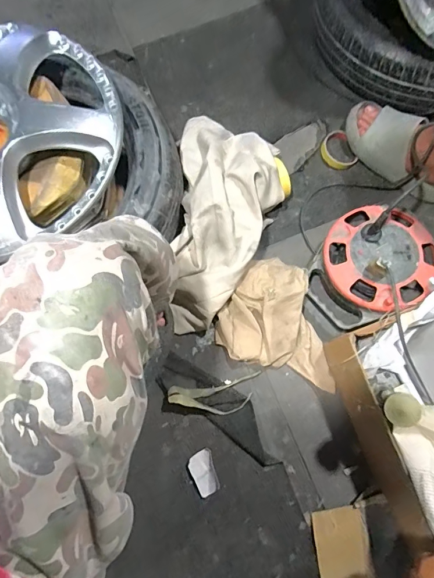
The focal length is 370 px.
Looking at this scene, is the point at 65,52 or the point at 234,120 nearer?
the point at 65,52

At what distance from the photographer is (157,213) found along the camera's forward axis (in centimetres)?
63.3

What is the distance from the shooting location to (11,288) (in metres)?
0.265

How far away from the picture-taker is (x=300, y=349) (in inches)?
27.78

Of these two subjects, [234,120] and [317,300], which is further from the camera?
[234,120]

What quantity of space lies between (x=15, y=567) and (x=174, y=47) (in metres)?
1.023

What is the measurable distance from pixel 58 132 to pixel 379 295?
59.3 centimetres

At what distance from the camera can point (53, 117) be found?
57.9 cm

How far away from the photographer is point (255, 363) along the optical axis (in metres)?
0.706

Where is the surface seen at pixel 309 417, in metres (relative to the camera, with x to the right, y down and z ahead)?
(0.172, 0.240, 0.694)

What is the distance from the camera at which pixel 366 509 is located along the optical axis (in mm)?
641

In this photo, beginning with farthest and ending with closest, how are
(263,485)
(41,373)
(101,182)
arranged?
(263,485) → (101,182) → (41,373)

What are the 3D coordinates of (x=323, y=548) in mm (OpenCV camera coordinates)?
(180, 439, 629)

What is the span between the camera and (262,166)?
0.666 m

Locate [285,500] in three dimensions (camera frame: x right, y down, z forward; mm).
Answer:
(120, 372, 654)

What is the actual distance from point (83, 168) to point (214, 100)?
0.407m

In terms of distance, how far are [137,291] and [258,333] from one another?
42.5 cm

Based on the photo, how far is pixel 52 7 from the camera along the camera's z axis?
94.4 cm

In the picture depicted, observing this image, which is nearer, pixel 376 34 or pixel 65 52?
pixel 65 52

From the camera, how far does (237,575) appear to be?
62.5 cm

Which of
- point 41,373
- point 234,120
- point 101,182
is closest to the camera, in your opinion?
point 41,373

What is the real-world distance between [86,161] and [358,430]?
25.98 inches

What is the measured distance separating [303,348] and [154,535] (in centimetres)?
42.4
